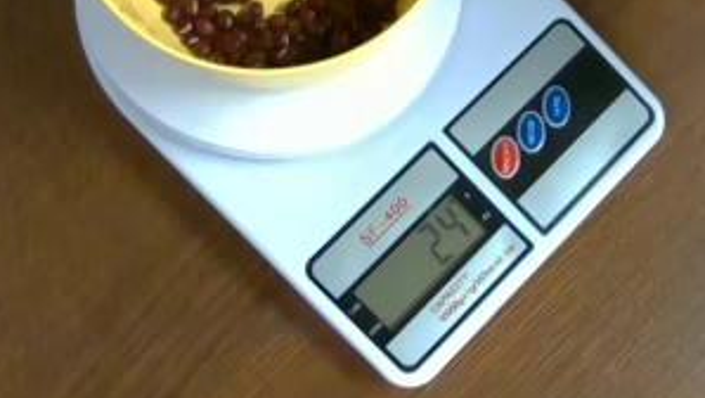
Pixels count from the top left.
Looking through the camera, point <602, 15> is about 32.2 centimetres away.
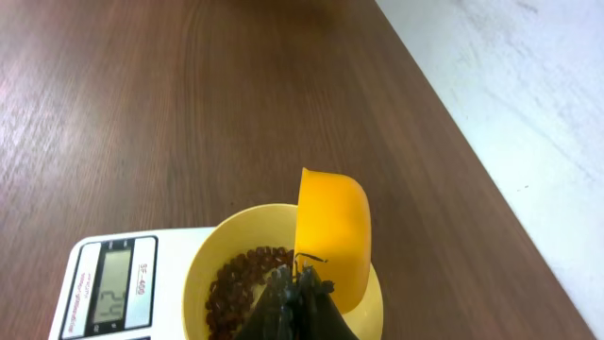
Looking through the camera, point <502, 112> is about 41.8 centimetres away.
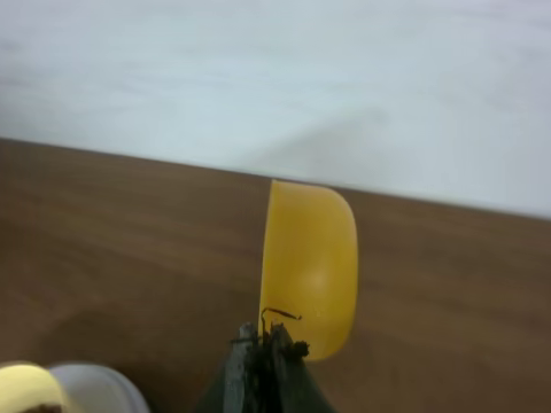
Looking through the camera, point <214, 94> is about 38.8 centimetres away.
